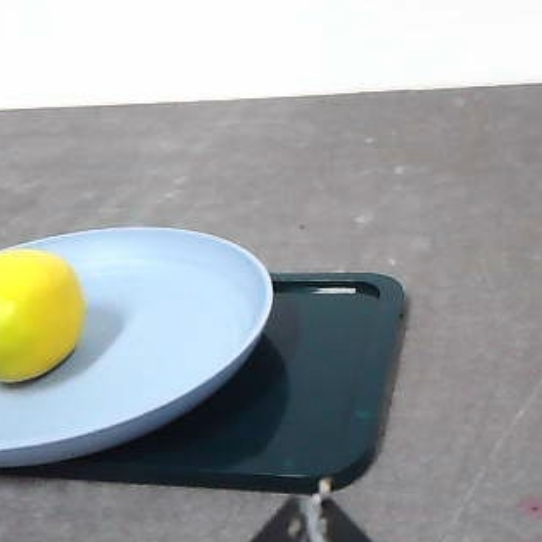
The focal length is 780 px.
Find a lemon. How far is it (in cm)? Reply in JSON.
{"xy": [12, 325], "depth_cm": 33.4}
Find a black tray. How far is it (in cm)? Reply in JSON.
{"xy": [297, 420], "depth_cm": 33.2}
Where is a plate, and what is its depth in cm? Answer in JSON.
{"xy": [178, 299], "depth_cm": 40.7}
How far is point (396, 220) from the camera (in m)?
0.495
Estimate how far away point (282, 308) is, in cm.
41.1
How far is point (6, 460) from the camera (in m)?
0.306
